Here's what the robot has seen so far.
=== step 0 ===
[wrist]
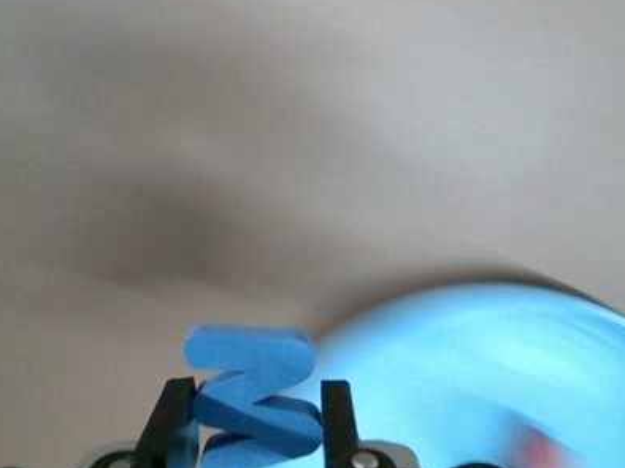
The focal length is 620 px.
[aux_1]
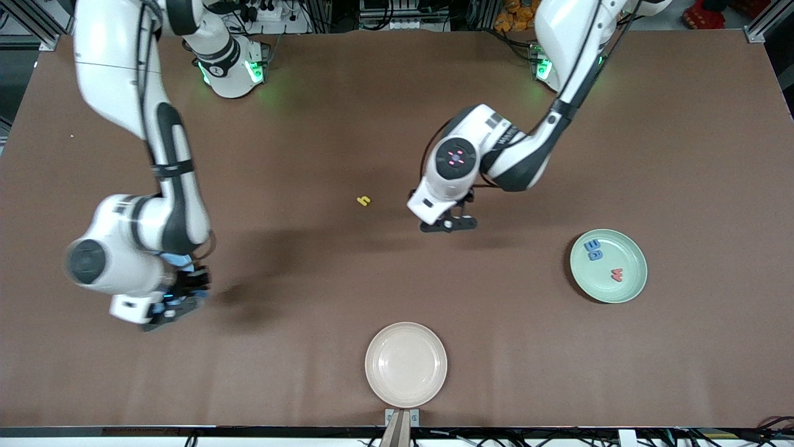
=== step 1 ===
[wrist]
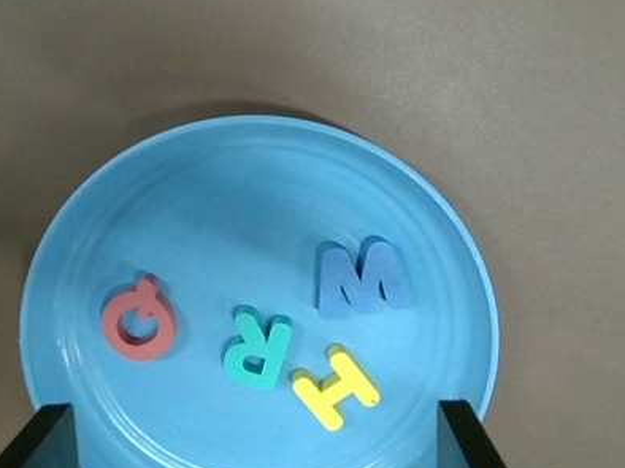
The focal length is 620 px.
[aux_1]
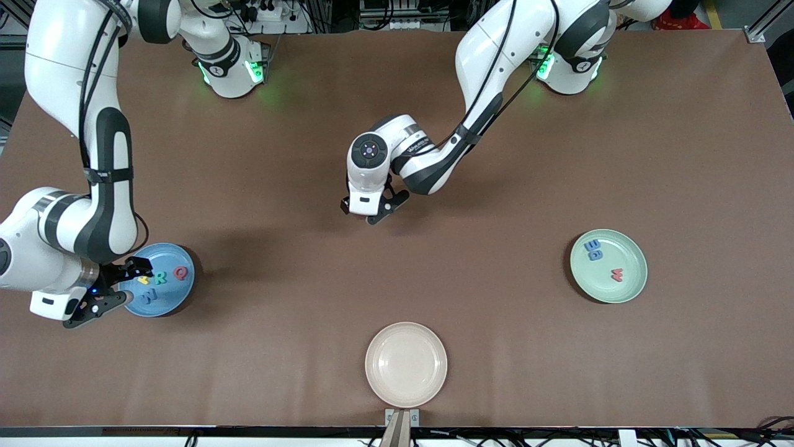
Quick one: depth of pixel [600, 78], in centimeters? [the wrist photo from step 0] 23.1
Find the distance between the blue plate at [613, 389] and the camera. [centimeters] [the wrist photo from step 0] 25.4
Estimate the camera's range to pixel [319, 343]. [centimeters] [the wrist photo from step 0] 25.5
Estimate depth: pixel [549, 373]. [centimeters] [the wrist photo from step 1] 28.5
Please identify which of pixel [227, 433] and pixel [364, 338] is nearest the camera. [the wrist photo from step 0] pixel [227, 433]
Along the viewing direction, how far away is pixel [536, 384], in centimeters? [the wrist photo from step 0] 25.5
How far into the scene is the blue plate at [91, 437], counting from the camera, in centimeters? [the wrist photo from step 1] 27.3
